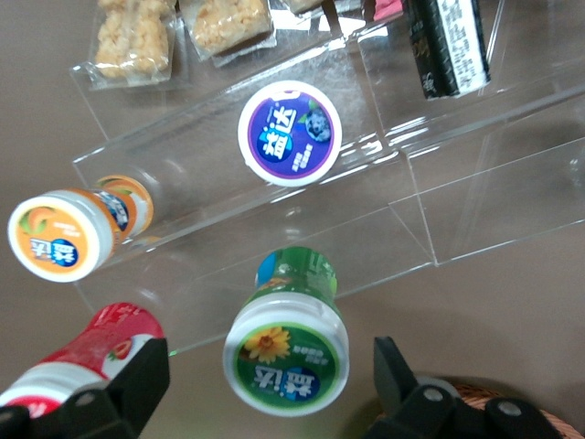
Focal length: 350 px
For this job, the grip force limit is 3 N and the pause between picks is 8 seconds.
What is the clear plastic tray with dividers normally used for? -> It is normally used to hold small items and keep them sorted in separate compartments.
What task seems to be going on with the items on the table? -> The gripper seems to be getting ready to pick up or sort small packaged items around a clear divided tray.
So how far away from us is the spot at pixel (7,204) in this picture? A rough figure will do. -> approximately 389 millimetres
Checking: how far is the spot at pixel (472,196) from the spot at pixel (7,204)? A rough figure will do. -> approximately 502 millimetres
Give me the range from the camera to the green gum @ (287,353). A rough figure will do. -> approximately 149 millimetres
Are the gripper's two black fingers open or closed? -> Wide open
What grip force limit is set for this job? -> The grip force limit is 3 N.
